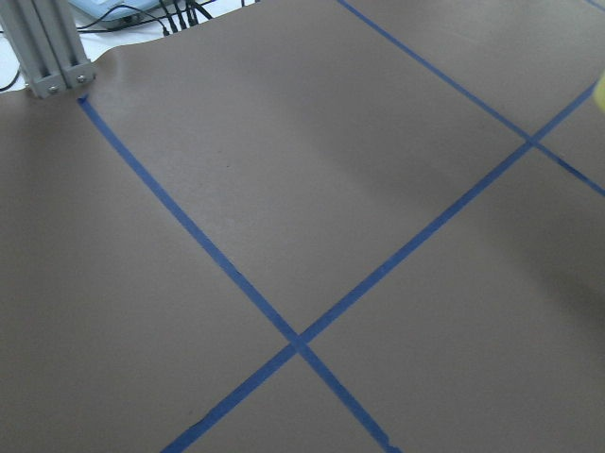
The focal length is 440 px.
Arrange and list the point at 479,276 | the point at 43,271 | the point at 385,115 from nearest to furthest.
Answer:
the point at 43,271 < the point at 479,276 < the point at 385,115

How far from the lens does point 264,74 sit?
0.540m

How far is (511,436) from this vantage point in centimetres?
35.1

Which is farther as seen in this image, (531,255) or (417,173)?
(417,173)

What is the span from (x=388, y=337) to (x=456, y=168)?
0.737ft

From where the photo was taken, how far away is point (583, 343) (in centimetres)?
40.3

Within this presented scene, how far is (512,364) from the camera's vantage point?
0.383 meters

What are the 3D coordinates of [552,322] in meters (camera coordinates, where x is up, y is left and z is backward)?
(-0.088, -0.234, -0.410)

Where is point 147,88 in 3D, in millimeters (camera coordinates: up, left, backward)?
(160, 177, -501)

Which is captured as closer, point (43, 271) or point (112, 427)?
point (112, 427)

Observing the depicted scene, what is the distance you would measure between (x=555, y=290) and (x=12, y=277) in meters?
0.495

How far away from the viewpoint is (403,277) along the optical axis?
0.415 metres

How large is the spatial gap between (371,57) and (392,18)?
0.335 ft

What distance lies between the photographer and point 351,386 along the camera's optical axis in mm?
355

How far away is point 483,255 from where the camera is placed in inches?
17.37

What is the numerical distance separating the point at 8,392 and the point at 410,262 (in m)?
0.349

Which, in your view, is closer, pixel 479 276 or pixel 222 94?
pixel 479 276

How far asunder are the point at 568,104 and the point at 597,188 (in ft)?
0.471

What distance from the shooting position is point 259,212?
433 millimetres

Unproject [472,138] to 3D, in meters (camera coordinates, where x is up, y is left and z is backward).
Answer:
(0.109, -0.204, -0.529)

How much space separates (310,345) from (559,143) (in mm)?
412

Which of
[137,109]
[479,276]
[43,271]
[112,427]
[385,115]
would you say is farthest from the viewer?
[385,115]

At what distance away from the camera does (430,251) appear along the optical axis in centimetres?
43.5
